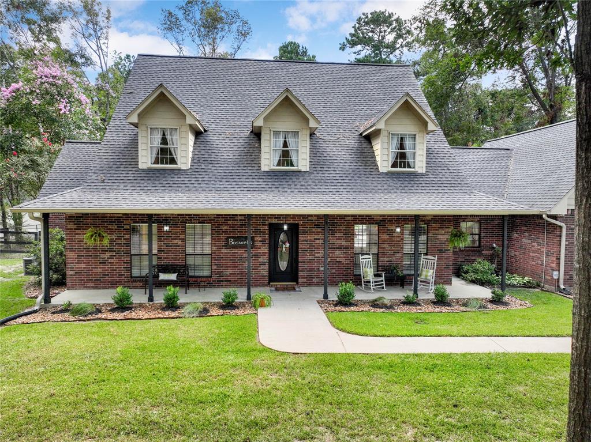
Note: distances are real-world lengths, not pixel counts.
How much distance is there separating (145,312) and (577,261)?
28.0ft

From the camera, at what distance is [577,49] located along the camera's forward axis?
10.0 ft

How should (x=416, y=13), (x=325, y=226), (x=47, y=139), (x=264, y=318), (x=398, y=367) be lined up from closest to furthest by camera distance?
(x=398, y=367), (x=264, y=318), (x=325, y=226), (x=47, y=139), (x=416, y=13)

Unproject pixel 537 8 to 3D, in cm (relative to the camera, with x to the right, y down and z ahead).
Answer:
(319, -281, 441)

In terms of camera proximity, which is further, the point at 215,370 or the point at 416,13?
the point at 416,13

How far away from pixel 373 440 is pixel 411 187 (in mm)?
8441

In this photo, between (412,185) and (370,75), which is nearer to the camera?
(412,185)

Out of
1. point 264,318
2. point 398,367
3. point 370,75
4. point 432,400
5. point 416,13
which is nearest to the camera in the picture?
point 432,400

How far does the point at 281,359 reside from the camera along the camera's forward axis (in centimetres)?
586

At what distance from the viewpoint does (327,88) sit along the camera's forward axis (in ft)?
44.6

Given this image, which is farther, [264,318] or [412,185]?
[412,185]

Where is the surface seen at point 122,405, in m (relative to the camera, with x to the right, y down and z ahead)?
(-2.30, 2.46, 4.46)

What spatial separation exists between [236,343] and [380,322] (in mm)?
3377

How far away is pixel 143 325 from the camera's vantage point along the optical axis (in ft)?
24.5

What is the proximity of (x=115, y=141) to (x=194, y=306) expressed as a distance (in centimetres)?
656

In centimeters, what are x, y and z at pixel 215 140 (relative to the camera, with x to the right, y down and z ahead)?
(-275, -278, 1152)

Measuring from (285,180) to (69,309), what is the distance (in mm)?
6842

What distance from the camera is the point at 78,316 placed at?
8.07 metres

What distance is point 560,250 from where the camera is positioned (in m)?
11.1

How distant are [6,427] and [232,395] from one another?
2.67 metres

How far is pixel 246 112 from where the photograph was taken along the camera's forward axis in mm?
12430

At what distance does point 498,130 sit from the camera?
2656cm

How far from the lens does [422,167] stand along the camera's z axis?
11.5 meters
